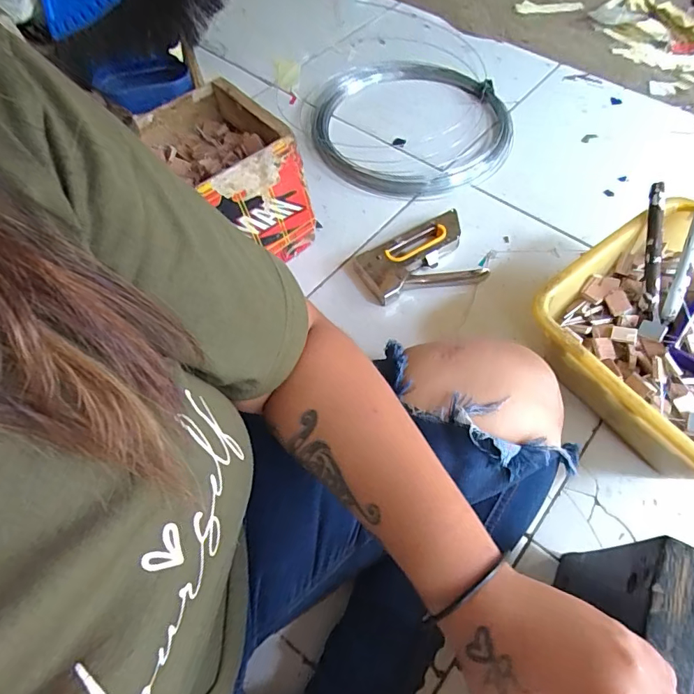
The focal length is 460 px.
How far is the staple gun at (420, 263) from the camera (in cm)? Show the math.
Endpoints: (355, 273), (459, 222)
True size ≈ 16.4 cm
Size in pixels = √((459 - 355)² + (273 - 222)²) = 116 px
Depth = focal length × true size / size in pixels = 460 × 16.4 / 116 = 65.0 cm
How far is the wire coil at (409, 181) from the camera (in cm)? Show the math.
Endpoints: (310, 131), (514, 131)
True size ≈ 34.5 cm
Size in pixels = 514 - 310 = 204 px
Depth = focal length × true size / size in pixels = 460 × 34.5 / 204 = 77.8 cm
